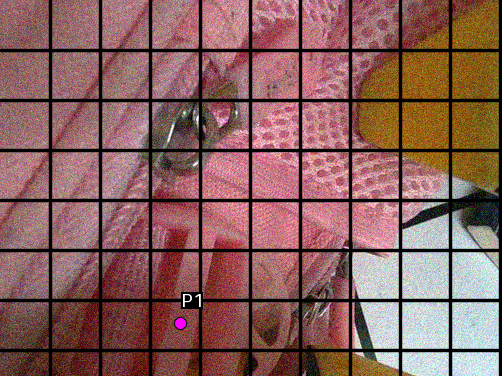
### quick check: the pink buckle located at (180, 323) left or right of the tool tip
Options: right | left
left

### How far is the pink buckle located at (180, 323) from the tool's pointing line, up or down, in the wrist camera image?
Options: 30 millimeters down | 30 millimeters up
30 millimeters up

